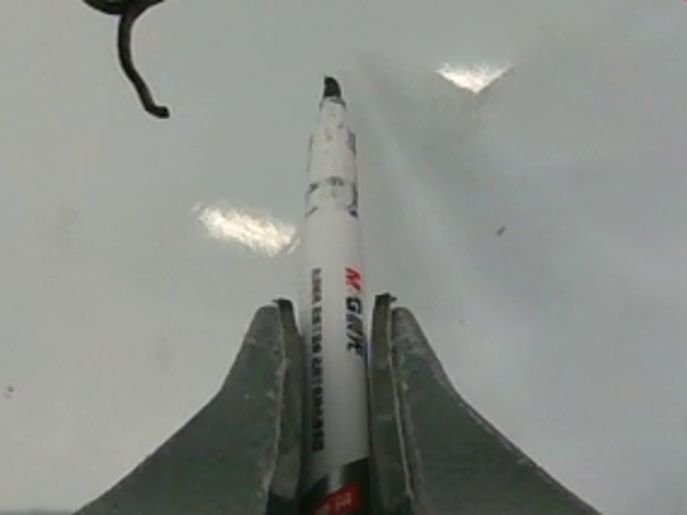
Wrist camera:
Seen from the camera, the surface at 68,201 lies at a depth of 23.3cm.
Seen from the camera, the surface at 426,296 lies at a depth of 21.1cm.
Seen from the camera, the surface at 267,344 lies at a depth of 11.7cm.
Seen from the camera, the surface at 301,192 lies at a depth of 21.2cm.
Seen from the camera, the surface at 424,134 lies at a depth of 19.7cm.
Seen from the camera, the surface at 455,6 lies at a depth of 18.6cm.
